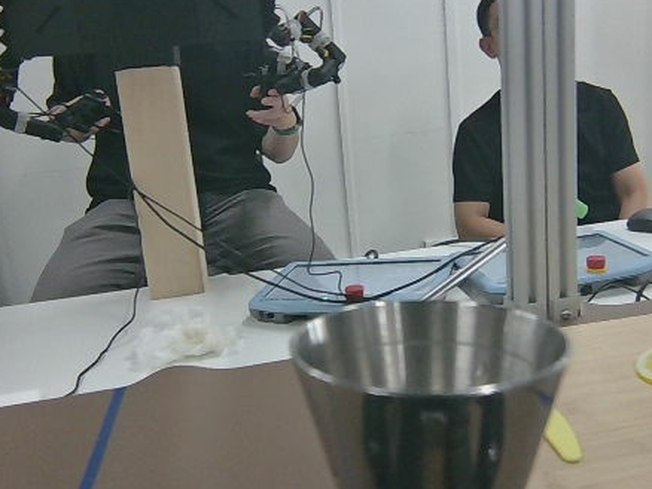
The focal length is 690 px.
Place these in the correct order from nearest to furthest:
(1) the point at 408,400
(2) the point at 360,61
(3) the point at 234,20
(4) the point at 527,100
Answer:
(1) the point at 408,400, (4) the point at 527,100, (3) the point at 234,20, (2) the point at 360,61

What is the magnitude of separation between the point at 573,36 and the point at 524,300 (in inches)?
9.64

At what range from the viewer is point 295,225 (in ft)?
4.95

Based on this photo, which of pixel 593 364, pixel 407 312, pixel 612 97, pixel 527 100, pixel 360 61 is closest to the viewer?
pixel 407 312

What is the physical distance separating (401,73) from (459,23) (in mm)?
284

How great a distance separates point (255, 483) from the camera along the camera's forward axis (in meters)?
0.46

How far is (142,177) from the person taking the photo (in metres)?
1.19

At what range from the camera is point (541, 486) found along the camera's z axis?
39.1 centimetres

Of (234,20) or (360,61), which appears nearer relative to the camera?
(234,20)

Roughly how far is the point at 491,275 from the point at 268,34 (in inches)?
21.66

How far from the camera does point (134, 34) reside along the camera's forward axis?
1.14m

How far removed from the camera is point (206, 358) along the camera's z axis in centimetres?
95.0

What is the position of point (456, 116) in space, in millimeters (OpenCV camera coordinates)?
(493, -485, 2580)

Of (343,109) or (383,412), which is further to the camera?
(343,109)

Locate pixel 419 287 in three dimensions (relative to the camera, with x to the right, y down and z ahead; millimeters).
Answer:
(141, 65, 1042)

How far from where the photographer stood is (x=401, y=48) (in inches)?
98.45

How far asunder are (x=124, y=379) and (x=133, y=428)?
37.8 cm

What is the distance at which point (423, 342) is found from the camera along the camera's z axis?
0.15 m

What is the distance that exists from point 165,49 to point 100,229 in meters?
0.48

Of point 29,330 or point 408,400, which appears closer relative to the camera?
point 408,400

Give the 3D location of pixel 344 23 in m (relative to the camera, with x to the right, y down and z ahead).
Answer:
(0.066, -0.792, 2.447)

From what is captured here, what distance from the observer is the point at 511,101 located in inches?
23.57

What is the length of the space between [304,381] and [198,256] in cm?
112.8
